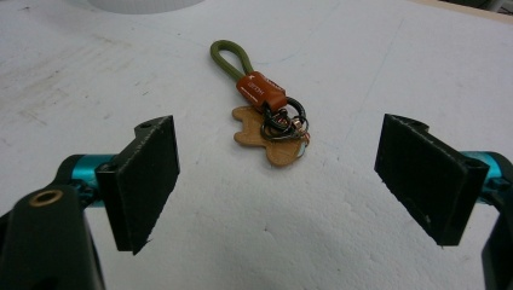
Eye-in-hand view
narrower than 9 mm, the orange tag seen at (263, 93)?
Nope
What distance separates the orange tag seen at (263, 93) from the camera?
0.175 m
